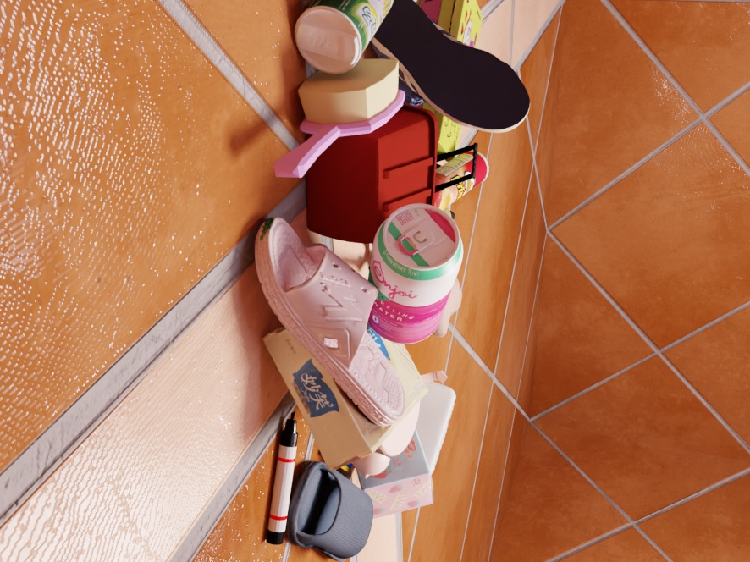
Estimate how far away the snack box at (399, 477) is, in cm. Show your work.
Edge pixels: (412, 439), (433, 502)
Physical size parallel to the image plane ≈ 9.2 cm
Size in pixels = √((433 - 412)² + (502 - 439)²) = 66 px
Focal length ≈ 780 px
Depth = focal length × physical size / size in pixels = 780 × 9.2 / 66 = 108.7 cm
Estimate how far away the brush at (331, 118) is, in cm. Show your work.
Edge pixels: (274, 166), (398, 86)
Physical size parallel to the image plane ≈ 14.1 cm
Size in pixels = √((398 - 274)² + (166 - 86)²) = 148 px
Depth = focal length × physical size / size in pixels = 780 × 14.1 / 148 = 74.3 cm
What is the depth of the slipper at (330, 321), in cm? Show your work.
Edge pixels: (256, 233), (405, 399)
Physical size parallel to the image plane ≈ 21.4 cm
Size in pixels = √((405 - 256)² + (399 - 233)²) = 223 px
Depth = focal length × physical size / size in pixels = 780 × 21.4 / 223 = 74.9 cm
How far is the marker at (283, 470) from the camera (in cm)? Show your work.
Edge pixels: (292, 413), (274, 544)
Physical size parallel to the image plane ≈ 14.4 cm
Size in pixels = √((292 - 274)² + (544 - 413)²) = 132 px
Depth = focal length × physical size / size in pixels = 780 × 14.4 / 132 = 85.1 cm
